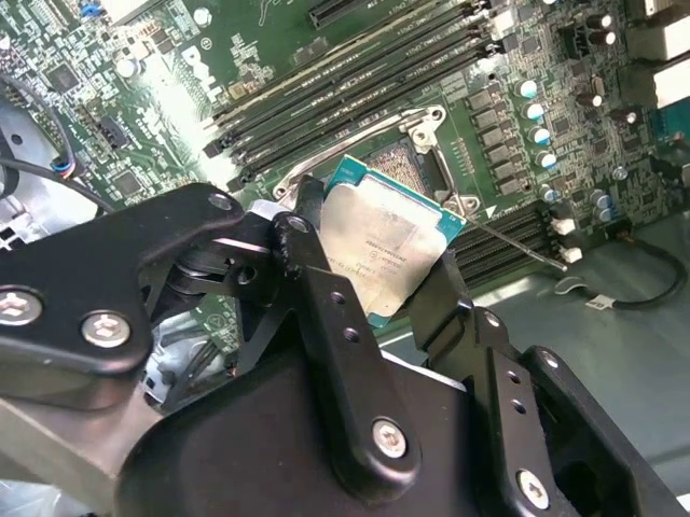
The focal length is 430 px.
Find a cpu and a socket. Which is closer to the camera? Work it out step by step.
Cpu: at (386, 245), depth: about 13.8 cm
Socket: at (404, 162), depth: about 23.4 cm
Compare the depths: 13.8 < 23.4
Closer to the camera: cpu
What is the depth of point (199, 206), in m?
0.10
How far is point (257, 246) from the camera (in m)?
0.11
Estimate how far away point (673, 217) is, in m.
0.25
